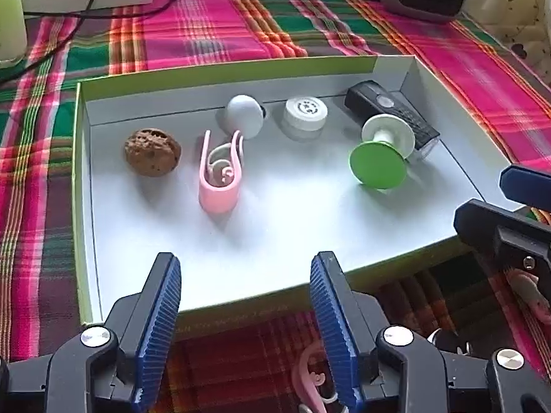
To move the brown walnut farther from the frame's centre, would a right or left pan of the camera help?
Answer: Right.
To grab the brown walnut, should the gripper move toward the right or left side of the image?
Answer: Left.
